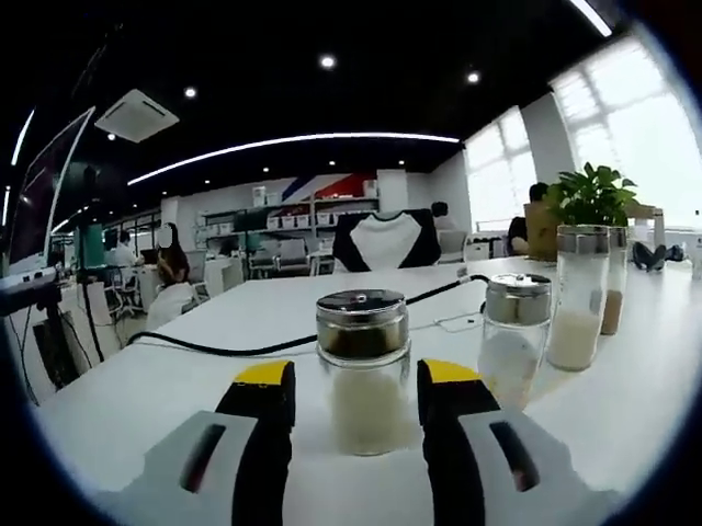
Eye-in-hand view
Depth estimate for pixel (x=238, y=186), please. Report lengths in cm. ~459.4 cm
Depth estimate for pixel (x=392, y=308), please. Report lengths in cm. ~9.6 cm
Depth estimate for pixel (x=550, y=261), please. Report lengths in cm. ~69.0 cm
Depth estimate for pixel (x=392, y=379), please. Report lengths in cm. ~9.2 cm
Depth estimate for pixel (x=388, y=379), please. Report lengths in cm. ~9.2 cm
